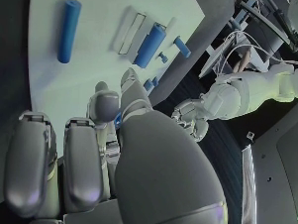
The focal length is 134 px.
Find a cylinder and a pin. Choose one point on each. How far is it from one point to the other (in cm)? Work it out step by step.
Cylinder: pixel (151, 44), depth ~ 18.2 cm
Pin: pixel (68, 31), depth ~ 9.8 cm
Gap across the image ~ 8.7 cm
Depth gap = 18.2 - 9.8 = 8.4 cm
Total distance = sqrt(gap across the image**2 + depth gap**2) = sqrt(8.7**2 + 8.4**2) = 12.1 cm
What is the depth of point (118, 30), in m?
0.160
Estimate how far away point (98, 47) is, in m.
0.160
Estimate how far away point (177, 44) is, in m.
0.273
